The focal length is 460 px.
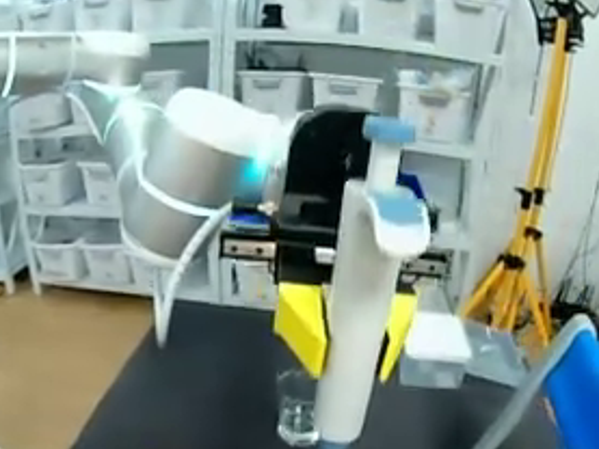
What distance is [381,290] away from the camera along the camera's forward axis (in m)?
0.169

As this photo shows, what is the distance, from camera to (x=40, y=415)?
148.4 centimetres

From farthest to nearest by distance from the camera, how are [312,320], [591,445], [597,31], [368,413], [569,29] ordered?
[597,31]
[569,29]
[368,413]
[591,445]
[312,320]

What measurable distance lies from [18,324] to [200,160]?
88.87 inches

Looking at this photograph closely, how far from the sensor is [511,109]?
2198 millimetres

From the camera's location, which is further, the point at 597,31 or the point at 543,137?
the point at 597,31

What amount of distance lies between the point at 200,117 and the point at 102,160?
1.973 m

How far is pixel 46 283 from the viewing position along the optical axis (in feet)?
8.118

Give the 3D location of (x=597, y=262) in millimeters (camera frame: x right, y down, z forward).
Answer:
(1815, 160, 2362)

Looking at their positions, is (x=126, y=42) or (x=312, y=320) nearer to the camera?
(x=312, y=320)

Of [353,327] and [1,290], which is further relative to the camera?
[1,290]

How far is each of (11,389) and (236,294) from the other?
118.8 centimetres

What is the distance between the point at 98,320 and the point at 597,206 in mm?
2840

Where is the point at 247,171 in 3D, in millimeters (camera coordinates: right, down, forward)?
(-48, -50, 423)

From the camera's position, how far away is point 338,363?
0.184 metres

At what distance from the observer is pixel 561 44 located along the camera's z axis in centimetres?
149.6

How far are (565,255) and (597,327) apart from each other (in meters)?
0.487

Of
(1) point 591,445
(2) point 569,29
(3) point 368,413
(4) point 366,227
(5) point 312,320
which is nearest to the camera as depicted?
(4) point 366,227

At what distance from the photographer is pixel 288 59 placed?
2.194m

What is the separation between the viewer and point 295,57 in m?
2.189

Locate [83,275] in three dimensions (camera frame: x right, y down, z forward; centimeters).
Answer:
(-117.6, 23.6, 227.9)

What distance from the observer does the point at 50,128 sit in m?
2.023

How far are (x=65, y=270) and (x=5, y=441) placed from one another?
3.579 ft
